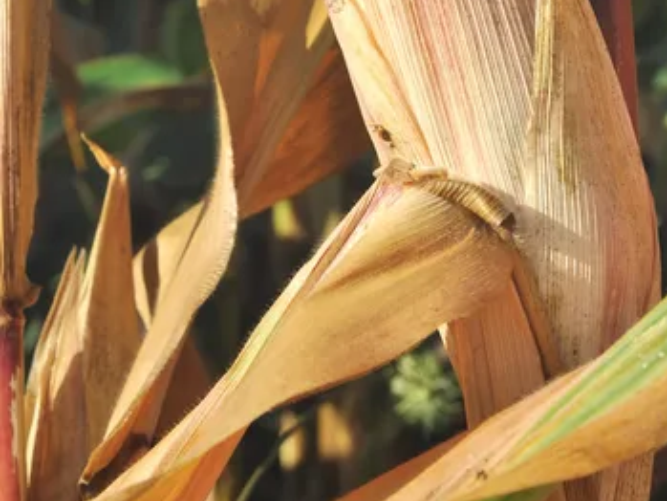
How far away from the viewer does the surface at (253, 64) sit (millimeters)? Looks like 557 mm.
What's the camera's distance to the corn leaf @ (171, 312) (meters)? Close to 0.522 m.
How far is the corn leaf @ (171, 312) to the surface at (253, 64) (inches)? roughly 3.1 in
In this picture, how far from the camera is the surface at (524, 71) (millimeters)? Close to 443 mm.
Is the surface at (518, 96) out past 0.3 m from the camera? yes
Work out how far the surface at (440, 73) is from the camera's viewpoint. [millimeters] Depth: 447 mm.
